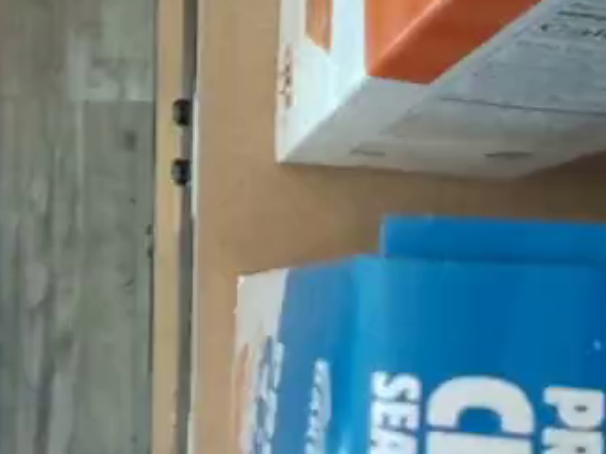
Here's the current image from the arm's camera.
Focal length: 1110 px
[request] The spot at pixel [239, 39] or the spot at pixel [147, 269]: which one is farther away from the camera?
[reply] The spot at pixel [147, 269]
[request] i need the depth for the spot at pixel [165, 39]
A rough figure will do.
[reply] 97 cm
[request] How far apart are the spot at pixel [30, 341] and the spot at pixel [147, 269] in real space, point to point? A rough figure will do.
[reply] 12 cm
